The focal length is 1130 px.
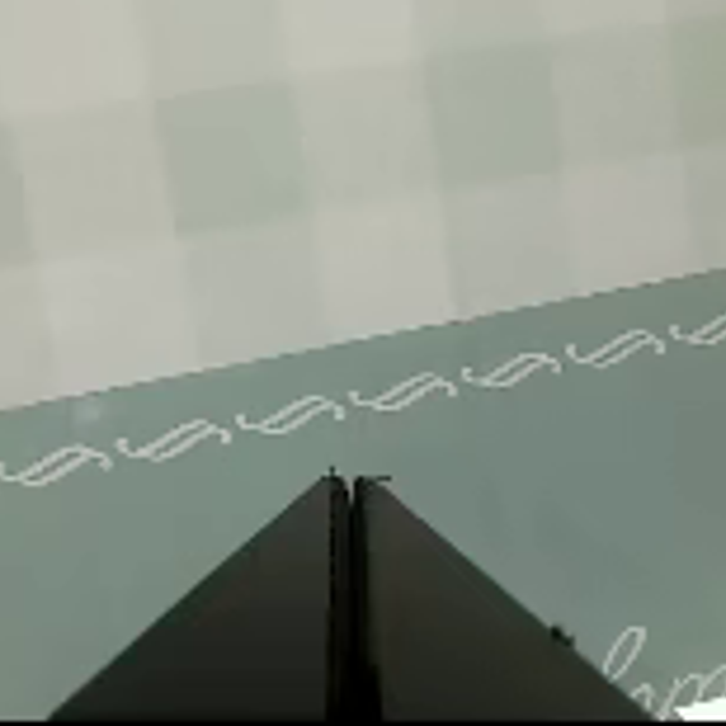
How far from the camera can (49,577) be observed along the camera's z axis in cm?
32.8

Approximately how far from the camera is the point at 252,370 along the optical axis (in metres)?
0.332

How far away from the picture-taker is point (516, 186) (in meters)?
0.342

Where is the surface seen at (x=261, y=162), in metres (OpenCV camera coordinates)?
(-0.029, -0.058, 0.325)

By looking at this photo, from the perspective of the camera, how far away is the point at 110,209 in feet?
1.045

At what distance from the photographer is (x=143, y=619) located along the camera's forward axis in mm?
335

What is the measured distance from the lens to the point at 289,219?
0.329 m

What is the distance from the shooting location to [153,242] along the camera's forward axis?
0.322m

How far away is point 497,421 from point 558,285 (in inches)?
1.82

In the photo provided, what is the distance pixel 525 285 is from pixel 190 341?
0.337 feet

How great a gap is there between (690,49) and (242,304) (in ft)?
0.522

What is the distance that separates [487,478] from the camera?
35.2 cm

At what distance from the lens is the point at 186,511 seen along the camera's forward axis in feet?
1.094

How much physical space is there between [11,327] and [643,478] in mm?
199

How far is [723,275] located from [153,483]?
18.9 cm

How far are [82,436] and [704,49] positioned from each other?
8.74 inches

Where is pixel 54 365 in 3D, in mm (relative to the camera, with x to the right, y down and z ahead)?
(-87, 1, 320)

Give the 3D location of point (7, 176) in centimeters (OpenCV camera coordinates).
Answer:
(-9.8, -5.1, 31.2)
